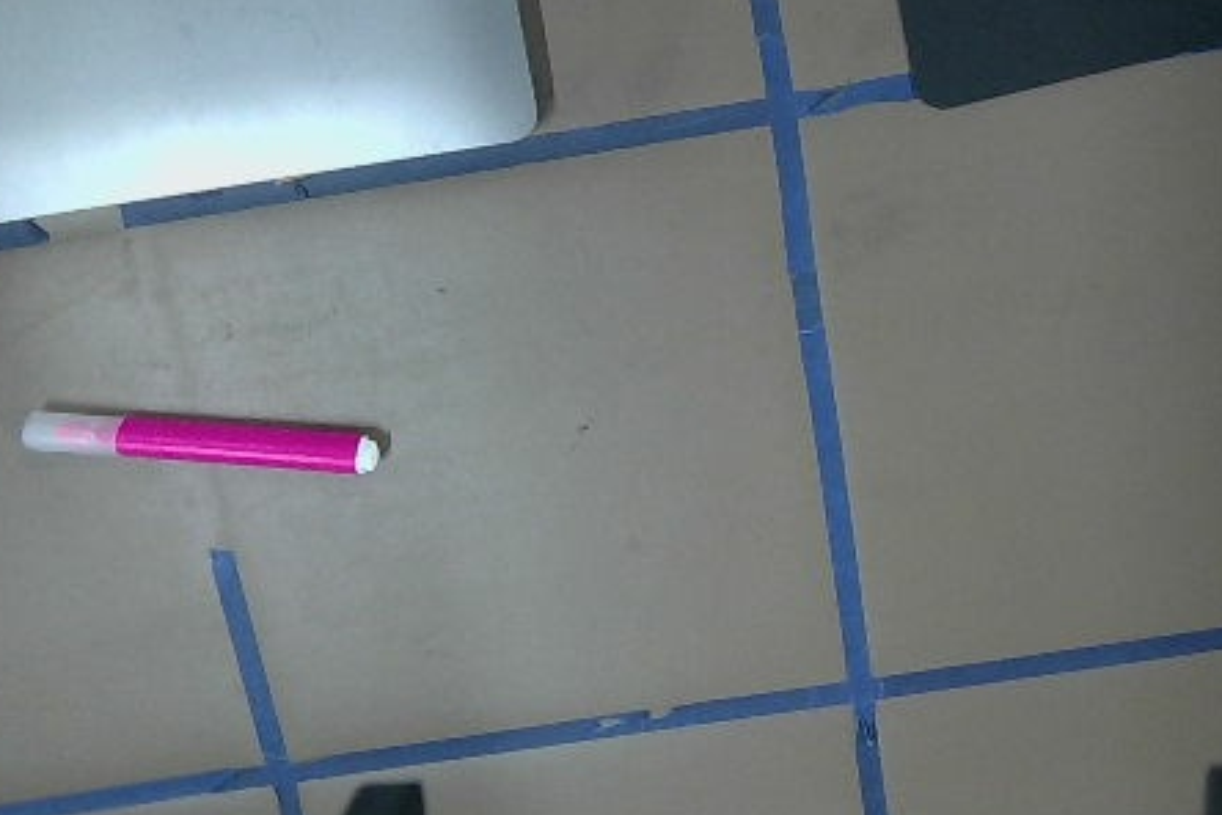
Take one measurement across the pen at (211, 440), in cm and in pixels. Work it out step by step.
Physical size ~ 14.2 cm
Edges: (23, 426), (386, 453)
Size in pixels = sqrt((386 - 23)**2 + (453 - 426)**2) = 364 px
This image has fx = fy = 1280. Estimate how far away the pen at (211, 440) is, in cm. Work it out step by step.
Distance from the camera = focal length * physical size / size in pixels = 1280 * 14.2 / 364 = 49.9 cm
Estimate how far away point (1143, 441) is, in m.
0.51
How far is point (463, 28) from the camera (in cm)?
45.7
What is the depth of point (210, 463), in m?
0.51
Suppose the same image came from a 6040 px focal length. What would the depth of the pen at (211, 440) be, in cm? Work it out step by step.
Distance from the camera = focal length * physical size / size in pixels = 6040 * 14.2 / 364 = 235.6 cm
